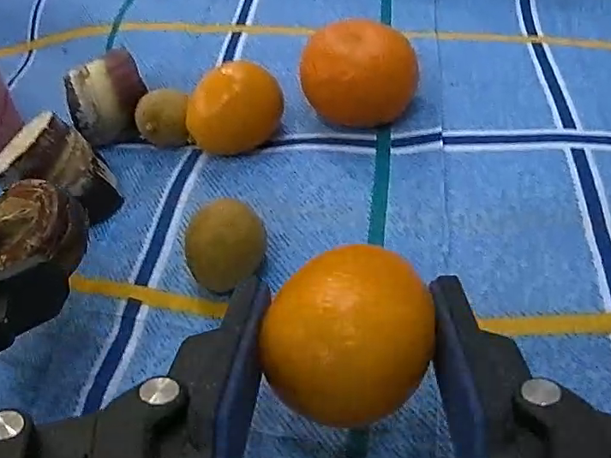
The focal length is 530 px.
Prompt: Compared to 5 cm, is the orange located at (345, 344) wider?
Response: No.

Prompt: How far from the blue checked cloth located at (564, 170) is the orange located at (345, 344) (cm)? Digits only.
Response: 12.2

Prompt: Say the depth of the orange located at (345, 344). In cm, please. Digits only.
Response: 9.2

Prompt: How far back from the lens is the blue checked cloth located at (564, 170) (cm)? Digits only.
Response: 18.0

